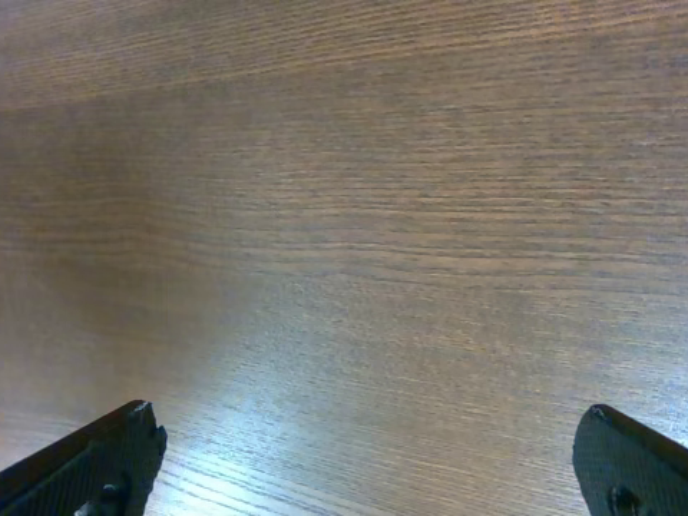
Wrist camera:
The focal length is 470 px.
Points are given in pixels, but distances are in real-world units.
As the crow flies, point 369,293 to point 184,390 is 15.6 cm.
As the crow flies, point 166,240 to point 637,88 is 26.1 cm.
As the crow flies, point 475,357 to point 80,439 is 18.3 cm.
